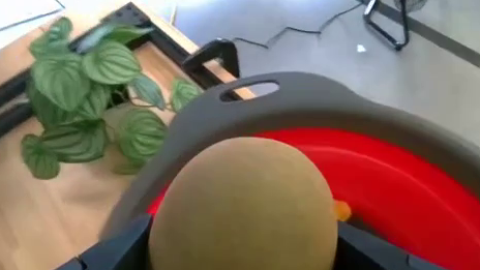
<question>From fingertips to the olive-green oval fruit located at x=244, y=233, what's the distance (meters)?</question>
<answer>The fingertips are 0.035 meters from the olive-green oval fruit located at x=244, y=233.</answer>
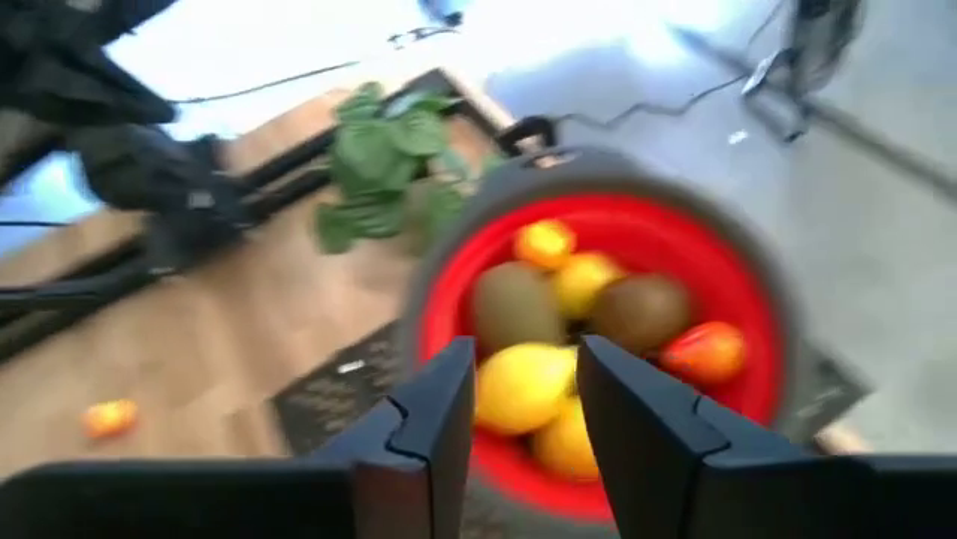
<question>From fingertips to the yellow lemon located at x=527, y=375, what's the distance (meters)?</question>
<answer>The fingertips are 0.138 meters from the yellow lemon located at x=527, y=375.</answer>
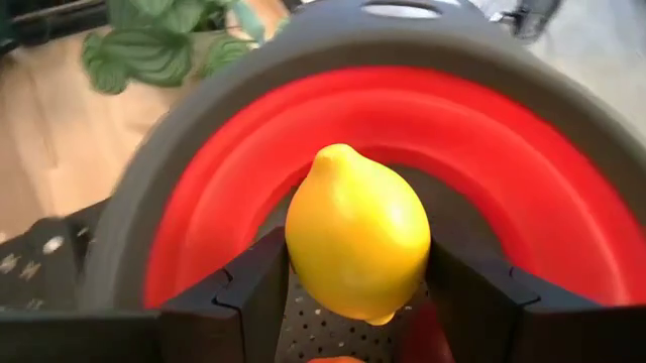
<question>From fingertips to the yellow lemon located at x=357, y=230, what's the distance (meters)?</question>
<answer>The fingertips are 0.026 meters from the yellow lemon located at x=357, y=230.</answer>
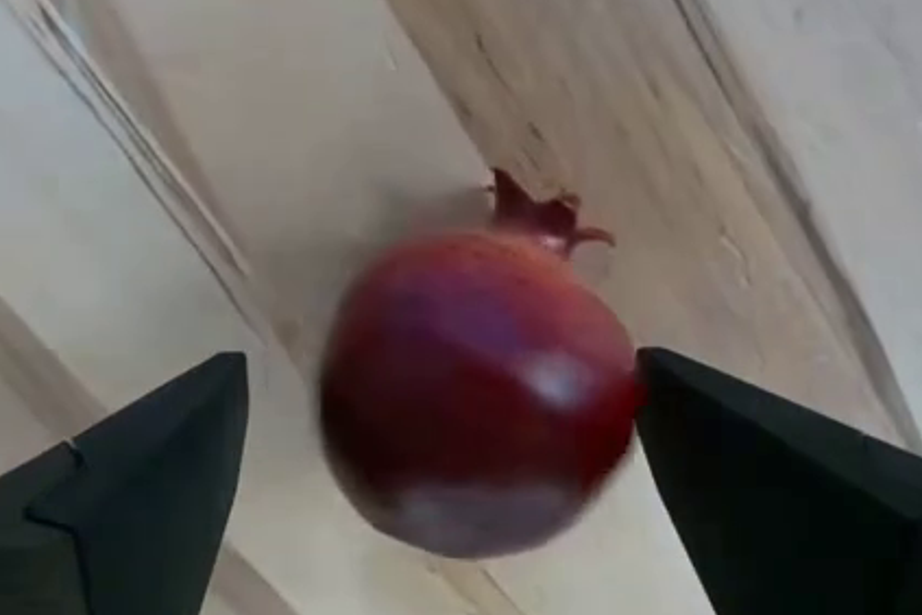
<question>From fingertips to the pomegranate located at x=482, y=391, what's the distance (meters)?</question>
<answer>The fingertips are 0.019 meters from the pomegranate located at x=482, y=391.</answer>
